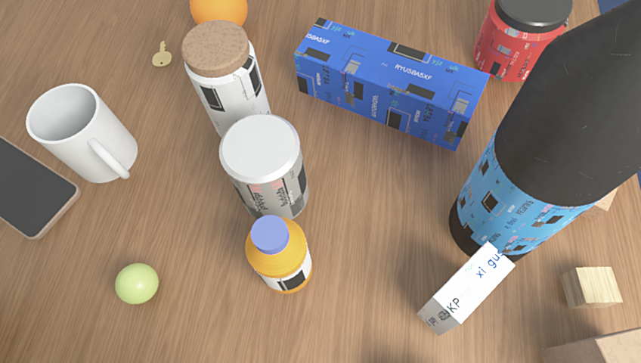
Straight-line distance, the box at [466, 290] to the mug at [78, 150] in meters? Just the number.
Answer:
0.398
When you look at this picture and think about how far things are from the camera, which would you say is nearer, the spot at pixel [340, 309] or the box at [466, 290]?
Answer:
box at [466, 290]
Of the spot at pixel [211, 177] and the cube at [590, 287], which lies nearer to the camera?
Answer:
cube at [590, 287]
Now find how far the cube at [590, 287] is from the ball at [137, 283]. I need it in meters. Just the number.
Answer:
0.423
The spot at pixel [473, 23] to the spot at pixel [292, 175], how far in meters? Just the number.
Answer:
0.370
